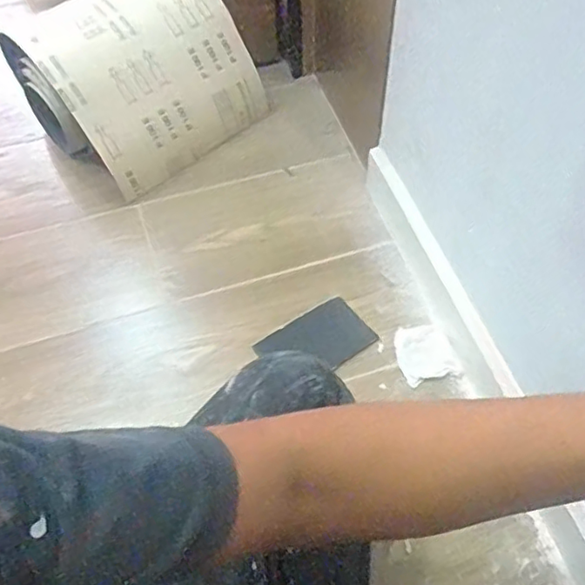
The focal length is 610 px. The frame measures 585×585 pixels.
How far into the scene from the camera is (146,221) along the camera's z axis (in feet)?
3.844

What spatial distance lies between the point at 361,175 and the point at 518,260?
345 mm

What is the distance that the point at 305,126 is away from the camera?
1337 millimetres

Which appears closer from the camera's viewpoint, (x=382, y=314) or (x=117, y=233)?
(x=382, y=314)

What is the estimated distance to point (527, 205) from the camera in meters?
1.020

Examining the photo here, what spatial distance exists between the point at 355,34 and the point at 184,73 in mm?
378

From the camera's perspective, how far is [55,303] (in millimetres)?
1050

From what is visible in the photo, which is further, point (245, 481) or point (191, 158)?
point (191, 158)

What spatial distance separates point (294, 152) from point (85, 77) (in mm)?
415

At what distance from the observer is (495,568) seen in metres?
0.725

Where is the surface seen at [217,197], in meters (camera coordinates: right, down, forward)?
(-0.141, -0.177, 1.216)

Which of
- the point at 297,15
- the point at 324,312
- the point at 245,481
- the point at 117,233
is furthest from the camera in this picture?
the point at 297,15

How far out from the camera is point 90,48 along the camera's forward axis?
1277 millimetres

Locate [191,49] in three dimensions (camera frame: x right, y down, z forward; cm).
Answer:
(-19.7, -48.1, 131.7)

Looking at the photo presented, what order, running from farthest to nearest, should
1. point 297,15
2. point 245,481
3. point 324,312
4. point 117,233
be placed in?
point 297,15 → point 117,233 → point 324,312 → point 245,481

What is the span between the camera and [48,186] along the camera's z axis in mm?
1259

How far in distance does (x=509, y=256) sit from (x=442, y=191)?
0.167 meters

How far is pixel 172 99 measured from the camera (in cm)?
126.2

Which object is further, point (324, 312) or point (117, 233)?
point (117, 233)

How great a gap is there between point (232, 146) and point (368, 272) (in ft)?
1.469

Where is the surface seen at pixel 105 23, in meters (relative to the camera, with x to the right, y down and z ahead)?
(-0.366, -0.526, 1.319)

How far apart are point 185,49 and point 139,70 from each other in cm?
10.8

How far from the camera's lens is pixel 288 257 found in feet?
3.545
